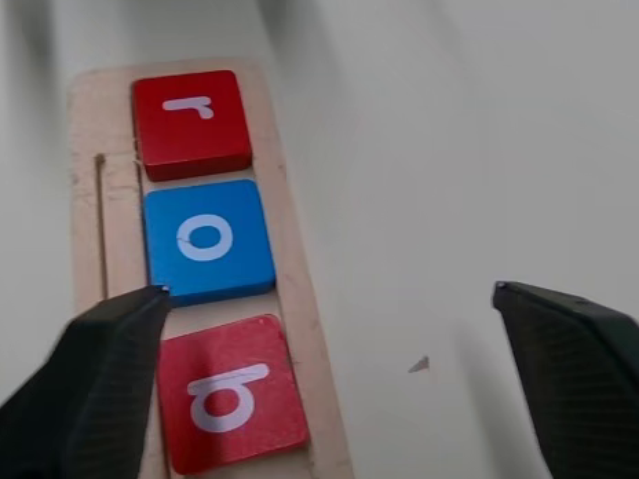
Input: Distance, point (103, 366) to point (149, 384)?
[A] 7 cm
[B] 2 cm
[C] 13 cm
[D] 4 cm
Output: B
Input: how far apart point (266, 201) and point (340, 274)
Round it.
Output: 3 cm
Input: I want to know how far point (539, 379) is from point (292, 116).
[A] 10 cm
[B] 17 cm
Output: A
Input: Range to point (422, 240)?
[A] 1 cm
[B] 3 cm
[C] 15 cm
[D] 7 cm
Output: C
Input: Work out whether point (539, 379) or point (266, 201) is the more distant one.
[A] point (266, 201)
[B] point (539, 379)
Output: A
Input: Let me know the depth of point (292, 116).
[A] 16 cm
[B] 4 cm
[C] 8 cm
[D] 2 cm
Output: A
